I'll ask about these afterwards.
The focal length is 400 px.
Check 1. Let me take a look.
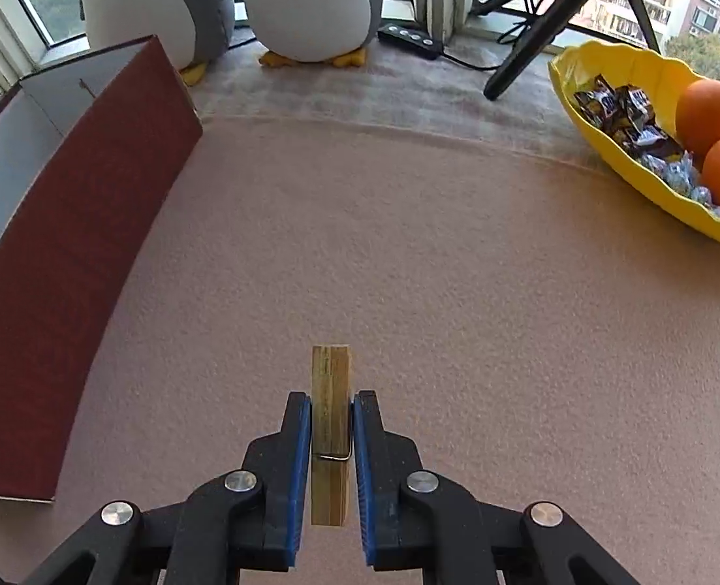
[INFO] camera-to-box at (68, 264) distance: 19 centimeters.
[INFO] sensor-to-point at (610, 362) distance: 20 centimeters.
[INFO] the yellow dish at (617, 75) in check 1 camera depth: 27 centimeters.
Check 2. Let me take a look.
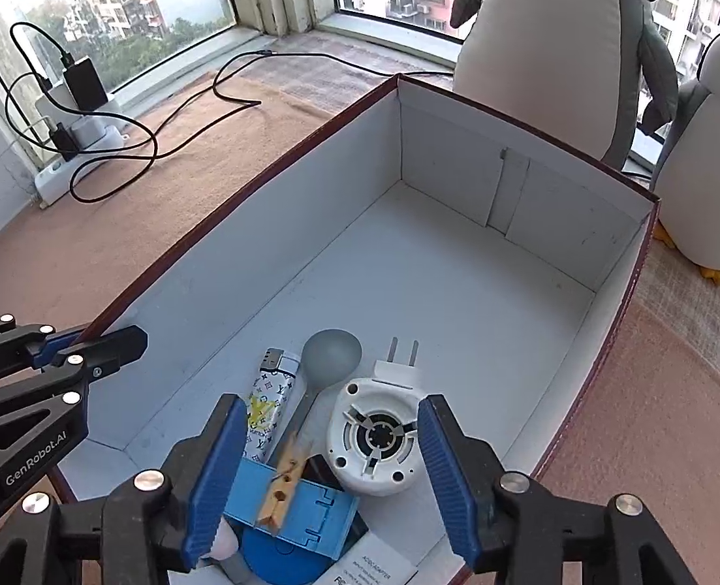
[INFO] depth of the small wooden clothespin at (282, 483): 19 centimeters.
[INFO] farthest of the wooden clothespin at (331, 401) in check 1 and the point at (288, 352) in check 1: The point at (288, 352) in check 1.
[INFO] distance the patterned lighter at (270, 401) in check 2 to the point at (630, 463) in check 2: 24 centimeters.
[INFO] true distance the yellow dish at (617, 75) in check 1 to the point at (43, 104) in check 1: 55 centimeters.
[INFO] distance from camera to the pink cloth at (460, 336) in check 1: 21 centimeters.
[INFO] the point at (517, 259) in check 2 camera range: 28 centimeters.
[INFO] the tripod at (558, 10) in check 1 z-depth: 23 centimeters.
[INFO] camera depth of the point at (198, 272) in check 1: 24 centimeters.
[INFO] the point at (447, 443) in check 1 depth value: 19 centimeters.
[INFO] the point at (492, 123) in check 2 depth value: 23 centimeters.
